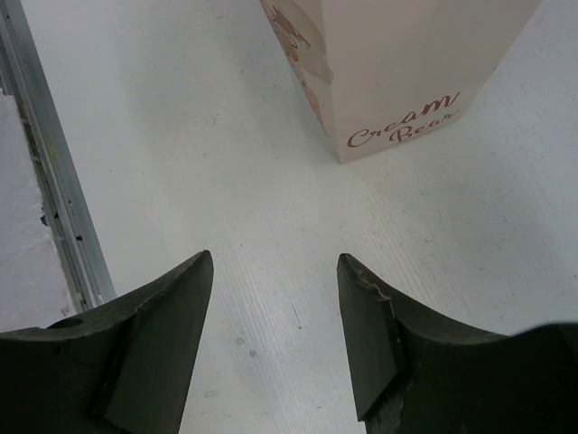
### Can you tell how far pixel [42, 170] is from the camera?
14.8 inches.

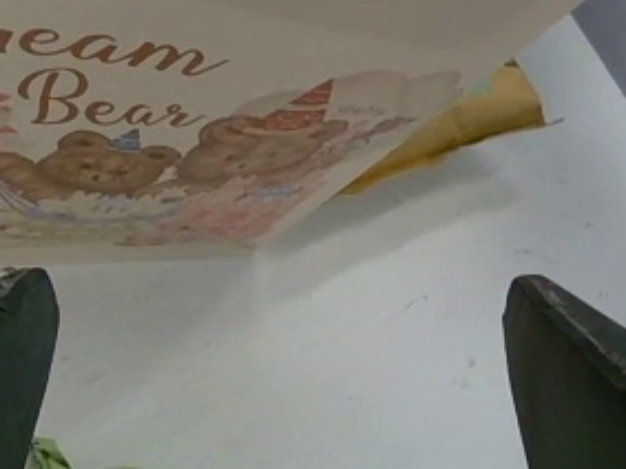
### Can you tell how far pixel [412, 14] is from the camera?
9.6 inches.

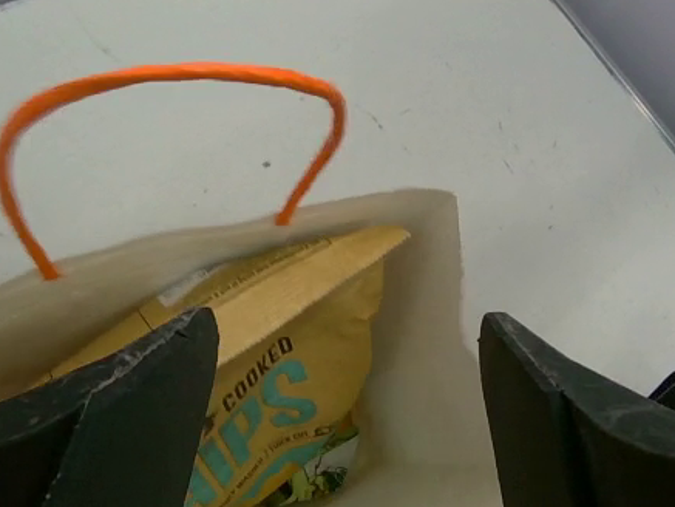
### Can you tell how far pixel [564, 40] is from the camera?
25.3 inches.

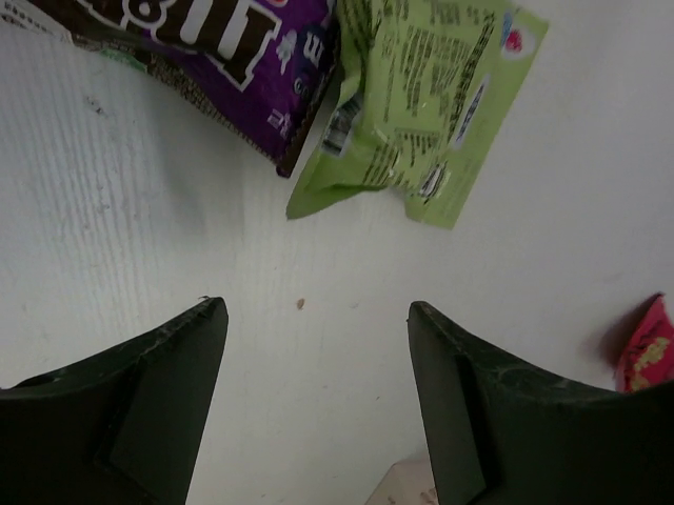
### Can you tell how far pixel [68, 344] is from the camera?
7.2 inches.

